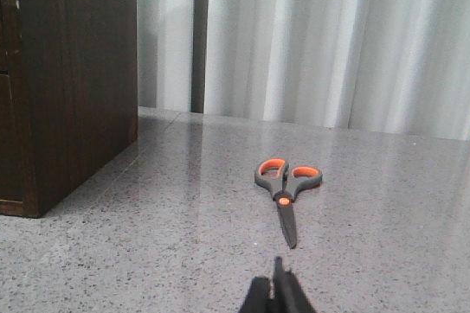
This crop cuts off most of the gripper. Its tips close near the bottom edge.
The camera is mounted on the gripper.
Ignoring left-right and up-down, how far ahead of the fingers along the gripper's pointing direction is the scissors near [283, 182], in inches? 14.0 in
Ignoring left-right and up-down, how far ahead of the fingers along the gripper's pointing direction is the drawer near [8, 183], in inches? 8.6 in
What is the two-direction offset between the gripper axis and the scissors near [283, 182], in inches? 0.5 in to the right, 3.5 in down
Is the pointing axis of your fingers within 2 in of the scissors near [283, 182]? no
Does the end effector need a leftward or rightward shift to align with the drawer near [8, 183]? left
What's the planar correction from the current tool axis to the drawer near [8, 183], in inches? 8.2 in to the left, 1.7 in down
